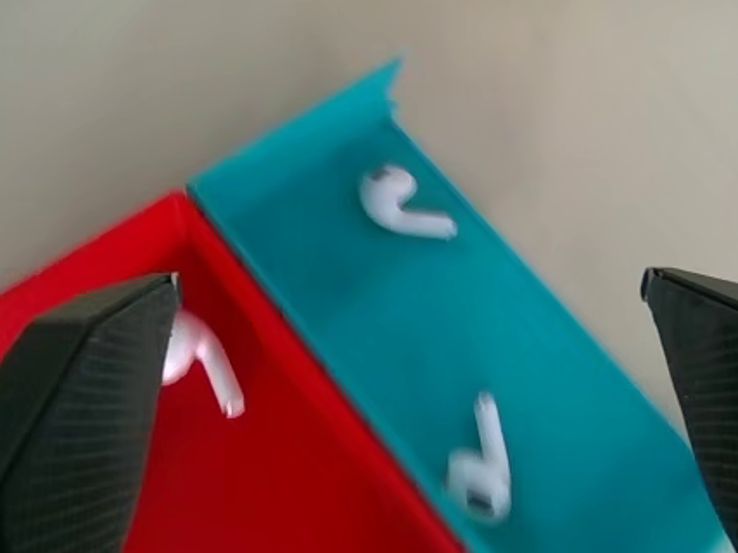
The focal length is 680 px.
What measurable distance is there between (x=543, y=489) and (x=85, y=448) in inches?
5.83

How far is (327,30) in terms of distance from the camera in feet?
0.777

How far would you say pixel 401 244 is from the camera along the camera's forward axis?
0.212 meters

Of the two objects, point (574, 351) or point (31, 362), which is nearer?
point (31, 362)

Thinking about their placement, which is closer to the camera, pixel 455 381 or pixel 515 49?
pixel 455 381

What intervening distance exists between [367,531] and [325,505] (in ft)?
0.042

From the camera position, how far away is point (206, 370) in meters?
0.184

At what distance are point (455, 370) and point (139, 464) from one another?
0.412ft

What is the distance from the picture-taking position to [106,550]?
0.077 metres

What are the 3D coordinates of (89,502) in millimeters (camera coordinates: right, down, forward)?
(-29, 24, 73)

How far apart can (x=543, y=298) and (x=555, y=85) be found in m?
0.083

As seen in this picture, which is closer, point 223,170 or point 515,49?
point 223,170

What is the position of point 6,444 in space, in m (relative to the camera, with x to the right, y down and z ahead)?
(-0.032, 0.015, 0.061)

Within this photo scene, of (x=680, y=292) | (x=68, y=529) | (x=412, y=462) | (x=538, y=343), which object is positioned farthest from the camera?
(x=538, y=343)

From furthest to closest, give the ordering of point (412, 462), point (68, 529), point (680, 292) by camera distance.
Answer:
point (412, 462), point (680, 292), point (68, 529)

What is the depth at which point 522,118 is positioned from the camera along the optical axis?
0.780ft

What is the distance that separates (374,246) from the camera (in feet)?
0.690

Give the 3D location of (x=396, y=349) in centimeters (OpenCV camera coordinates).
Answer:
(0.8, 2.1, 20.1)

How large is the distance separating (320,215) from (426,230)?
0.107ft

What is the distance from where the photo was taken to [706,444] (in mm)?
86

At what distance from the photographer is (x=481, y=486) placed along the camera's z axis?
0.182m

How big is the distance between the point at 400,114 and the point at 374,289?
0.212 feet

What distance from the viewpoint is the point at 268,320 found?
0.180 metres
